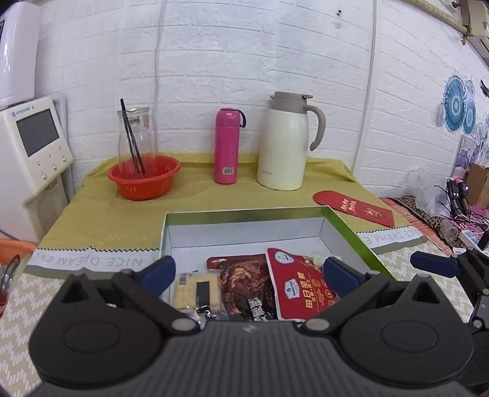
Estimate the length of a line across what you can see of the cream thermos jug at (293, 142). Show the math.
True size ≈ 14.7 cm
Endpoints: (261, 135), (316, 148)
Size in the image = √((316 − 261)² + (148 − 135)²) = 57 px
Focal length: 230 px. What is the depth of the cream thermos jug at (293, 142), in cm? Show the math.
Distance = focal length × true size / size in the image = 230 × 14.7 / 57 = 59.3 cm
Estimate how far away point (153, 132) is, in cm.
57.0
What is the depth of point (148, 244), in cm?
35.7
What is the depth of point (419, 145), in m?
0.804
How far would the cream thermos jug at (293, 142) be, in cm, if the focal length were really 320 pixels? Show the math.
Distance = focal length × true size / size in the image = 320 × 14.7 / 57 = 82.5 cm
